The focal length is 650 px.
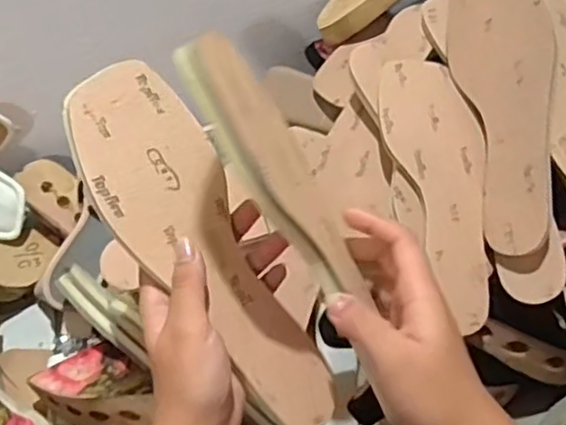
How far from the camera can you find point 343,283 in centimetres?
35.6

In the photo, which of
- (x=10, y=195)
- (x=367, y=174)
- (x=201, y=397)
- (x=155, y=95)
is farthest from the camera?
(x=10, y=195)

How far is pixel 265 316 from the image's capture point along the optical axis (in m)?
0.38

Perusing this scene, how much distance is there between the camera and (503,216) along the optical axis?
20.76 inches

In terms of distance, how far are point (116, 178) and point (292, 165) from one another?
10.0cm

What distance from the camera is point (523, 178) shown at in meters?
0.52

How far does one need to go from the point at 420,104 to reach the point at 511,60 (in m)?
0.08

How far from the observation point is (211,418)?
0.34 m

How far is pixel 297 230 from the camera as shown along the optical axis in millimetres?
335

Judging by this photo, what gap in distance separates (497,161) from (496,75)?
72mm

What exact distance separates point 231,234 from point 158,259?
5.0 cm

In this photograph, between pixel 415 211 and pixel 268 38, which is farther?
pixel 268 38

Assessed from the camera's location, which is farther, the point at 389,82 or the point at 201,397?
the point at 389,82

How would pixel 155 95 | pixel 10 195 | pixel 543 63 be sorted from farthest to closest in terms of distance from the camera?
pixel 10 195
pixel 543 63
pixel 155 95

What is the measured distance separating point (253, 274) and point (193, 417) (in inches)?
3.72

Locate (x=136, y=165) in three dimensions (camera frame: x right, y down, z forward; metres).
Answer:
(-0.085, -0.027, 0.373)

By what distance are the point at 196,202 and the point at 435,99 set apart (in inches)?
10.86

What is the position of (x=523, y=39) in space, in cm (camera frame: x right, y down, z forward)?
(19.2, -13.9, 53.7)

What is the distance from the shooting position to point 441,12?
1.970ft

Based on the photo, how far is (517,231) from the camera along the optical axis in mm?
521

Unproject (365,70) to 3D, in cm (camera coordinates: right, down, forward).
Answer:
(7.3, -12.6, 58.5)

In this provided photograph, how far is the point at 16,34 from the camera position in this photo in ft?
2.11
